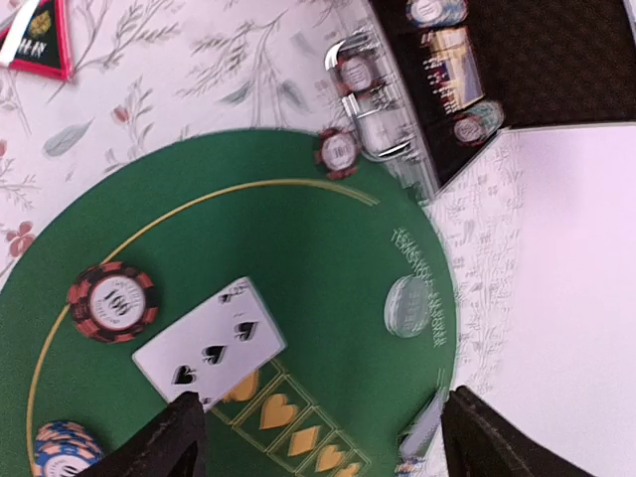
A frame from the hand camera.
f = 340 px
<question>Would shifting the gripper to the left, as the camera sees it, shrink its sideways misalignment with the chip at 113,295?</question>
<answer>yes</answer>
<question>To guide a person at the camera from the chip at 113,295 to the card at 229,337, do I say go right or left?</question>
<answer>right</answer>
